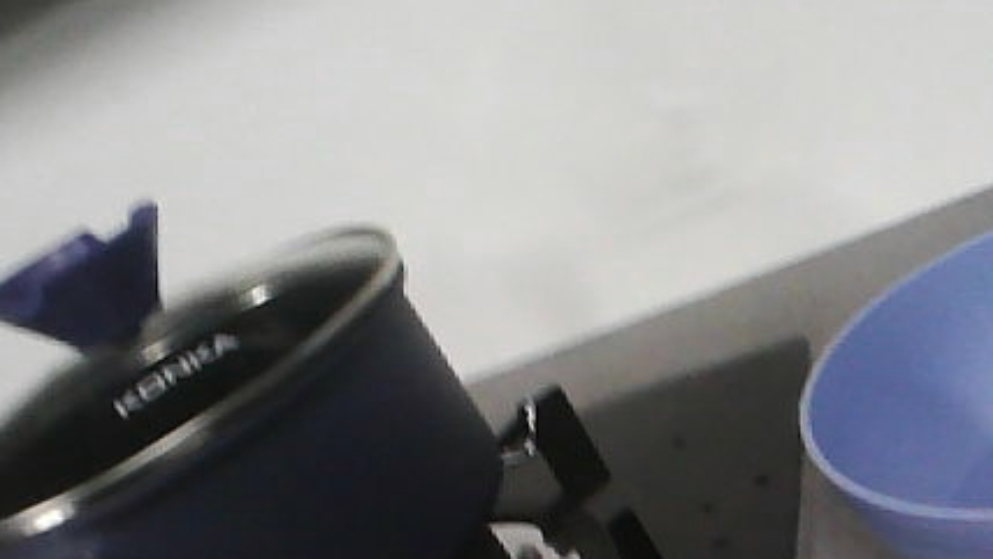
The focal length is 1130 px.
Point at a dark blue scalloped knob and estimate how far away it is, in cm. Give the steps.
Pixel: (84, 293)
Endpoints: (56, 246), (114, 342)
Apparent size = sqrt((114 - 56)^2 + (342 - 246)^2) = 112 px
Actual size: about 3.1 cm
Distance = focal length * actual size / apparent size = 1130 * 3.1 / 112 = 31.3 cm
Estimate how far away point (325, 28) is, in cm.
57.6
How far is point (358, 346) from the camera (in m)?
0.320
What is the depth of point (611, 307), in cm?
64.1
